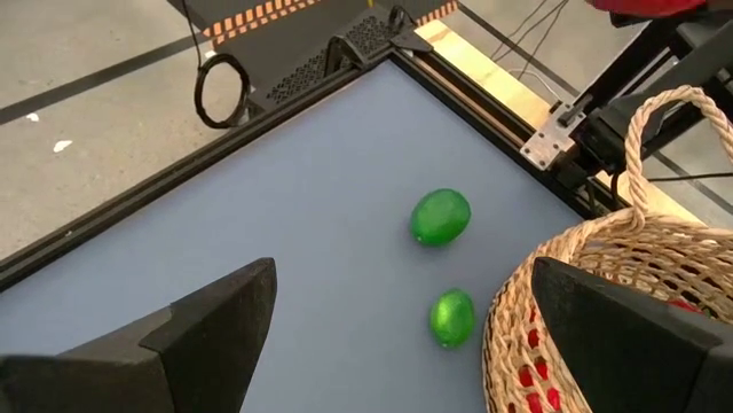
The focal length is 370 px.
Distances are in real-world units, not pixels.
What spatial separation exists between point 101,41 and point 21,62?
30.1 cm

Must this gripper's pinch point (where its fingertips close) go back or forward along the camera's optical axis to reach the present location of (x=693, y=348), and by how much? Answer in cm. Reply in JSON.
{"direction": "back", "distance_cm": 5.1}

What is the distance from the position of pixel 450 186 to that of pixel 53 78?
1762 millimetres

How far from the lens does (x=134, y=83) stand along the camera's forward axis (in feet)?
5.154

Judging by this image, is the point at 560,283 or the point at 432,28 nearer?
the point at 560,283

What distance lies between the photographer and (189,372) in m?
0.065

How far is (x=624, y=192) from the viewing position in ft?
2.090

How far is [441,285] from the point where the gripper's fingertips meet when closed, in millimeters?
387

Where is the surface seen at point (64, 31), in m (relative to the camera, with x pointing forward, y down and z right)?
(1.618, -0.787, -1.344)

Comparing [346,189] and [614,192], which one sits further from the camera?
[614,192]

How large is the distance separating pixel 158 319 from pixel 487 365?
0.431 metres

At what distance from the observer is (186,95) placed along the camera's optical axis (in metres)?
1.597

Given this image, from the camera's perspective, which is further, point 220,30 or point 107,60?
point 220,30

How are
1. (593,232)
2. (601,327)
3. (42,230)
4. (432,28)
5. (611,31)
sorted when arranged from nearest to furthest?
(601,327), (593,232), (432,28), (42,230), (611,31)

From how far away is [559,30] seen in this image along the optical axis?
2.497 m

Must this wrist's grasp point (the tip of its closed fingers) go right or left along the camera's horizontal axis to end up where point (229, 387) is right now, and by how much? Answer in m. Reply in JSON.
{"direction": "left", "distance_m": 0.040}

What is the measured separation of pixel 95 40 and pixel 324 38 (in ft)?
3.395

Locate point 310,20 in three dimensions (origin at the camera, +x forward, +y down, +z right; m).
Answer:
(1.958, -1.008, -0.311)

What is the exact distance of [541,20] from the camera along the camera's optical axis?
8.250ft

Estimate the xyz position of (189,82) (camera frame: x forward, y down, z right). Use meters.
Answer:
(1.635, -0.568, -0.799)

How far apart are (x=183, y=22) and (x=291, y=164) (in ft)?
5.704

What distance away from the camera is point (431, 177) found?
0.562 metres

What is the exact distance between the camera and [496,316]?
0.401 m

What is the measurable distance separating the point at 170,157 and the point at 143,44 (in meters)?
0.660

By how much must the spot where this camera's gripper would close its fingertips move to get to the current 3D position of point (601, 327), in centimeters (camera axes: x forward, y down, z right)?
(-3.2, 0.6, 3.9)

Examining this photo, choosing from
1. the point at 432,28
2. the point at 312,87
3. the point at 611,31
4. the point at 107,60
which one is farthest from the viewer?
the point at 611,31

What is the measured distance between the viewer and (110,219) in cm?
41.8
